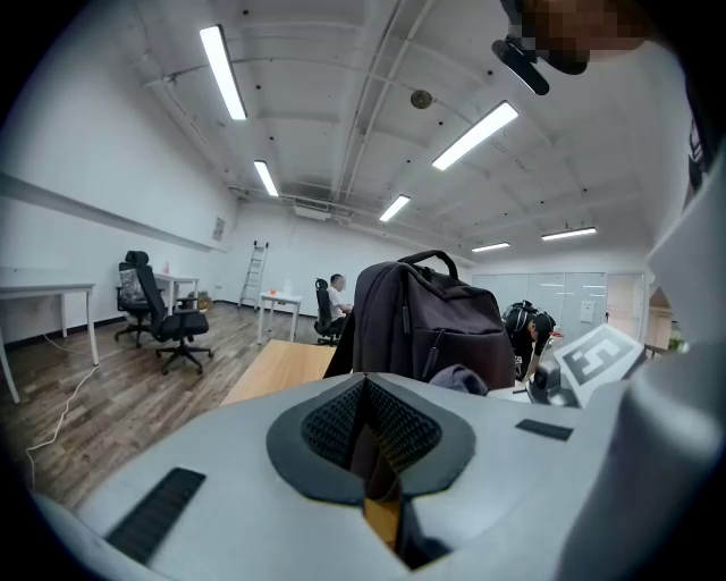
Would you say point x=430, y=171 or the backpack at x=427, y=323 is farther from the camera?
Point x=430, y=171
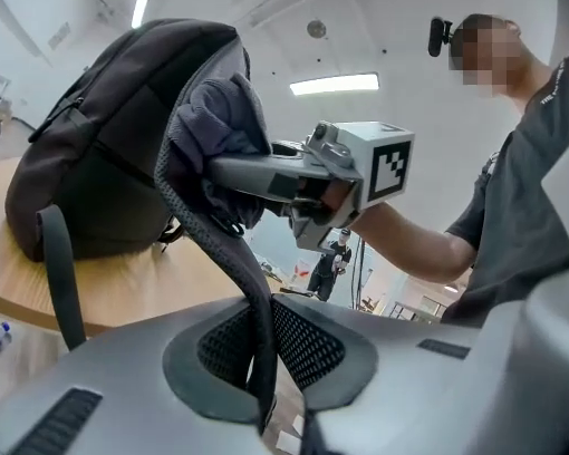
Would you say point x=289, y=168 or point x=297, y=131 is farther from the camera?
Point x=297, y=131
